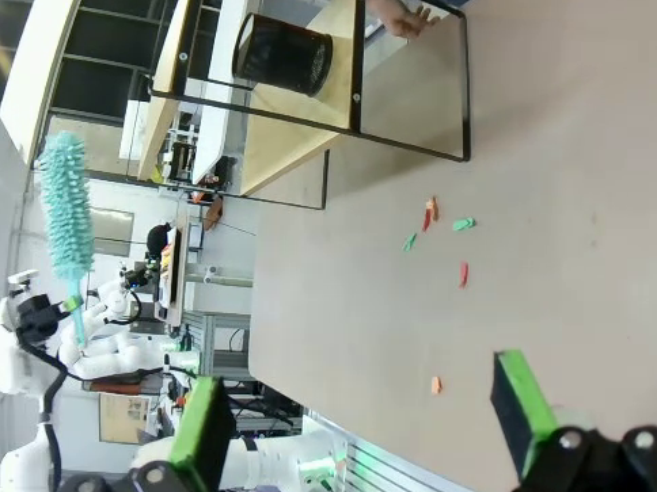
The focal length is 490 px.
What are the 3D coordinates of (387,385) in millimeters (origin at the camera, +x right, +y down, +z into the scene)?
(81, 195, 658)

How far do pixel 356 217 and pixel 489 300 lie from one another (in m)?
0.330

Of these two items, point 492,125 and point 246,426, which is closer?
point 492,125

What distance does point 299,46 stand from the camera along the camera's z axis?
0.527m

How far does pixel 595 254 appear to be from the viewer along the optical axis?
1.260 ft

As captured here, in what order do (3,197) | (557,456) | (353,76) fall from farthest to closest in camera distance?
(3,197) > (353,76) > (557,456)

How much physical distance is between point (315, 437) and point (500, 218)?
0.769 metres

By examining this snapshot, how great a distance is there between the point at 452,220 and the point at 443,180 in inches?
2.21

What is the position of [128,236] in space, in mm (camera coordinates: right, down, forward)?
(-2365, -95, 5458)

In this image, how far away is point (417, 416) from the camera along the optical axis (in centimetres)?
58.8

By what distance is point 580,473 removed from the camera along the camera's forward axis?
91 millimetres

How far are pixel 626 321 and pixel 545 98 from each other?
0.238 metres

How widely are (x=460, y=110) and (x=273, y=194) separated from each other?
2.202ft

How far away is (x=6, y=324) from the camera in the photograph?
0.877m

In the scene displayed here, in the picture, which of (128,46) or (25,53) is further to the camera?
(128,46)

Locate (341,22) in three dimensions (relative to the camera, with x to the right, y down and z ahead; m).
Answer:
(0.014, -0.260, 0.529)

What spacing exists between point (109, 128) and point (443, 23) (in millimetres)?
5486

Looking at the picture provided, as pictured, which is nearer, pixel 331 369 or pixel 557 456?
pixel 557 456

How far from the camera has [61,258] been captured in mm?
839

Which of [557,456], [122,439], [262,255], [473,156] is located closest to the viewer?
[557,456]

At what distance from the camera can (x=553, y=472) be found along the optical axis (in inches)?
3.57

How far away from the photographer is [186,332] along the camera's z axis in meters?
2.852

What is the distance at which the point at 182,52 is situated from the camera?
0.411 m
